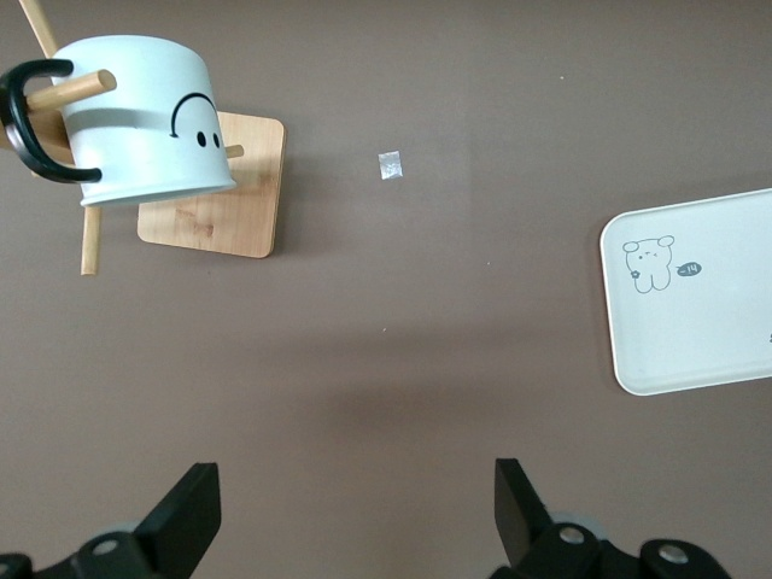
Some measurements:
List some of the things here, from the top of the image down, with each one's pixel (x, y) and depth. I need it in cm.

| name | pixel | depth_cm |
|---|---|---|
| white mug | [157, 136] | 26.8 |
| wooden mug rack | [239, 221] | 54.5 |
| white tray | [689, 285] | 54.3 |

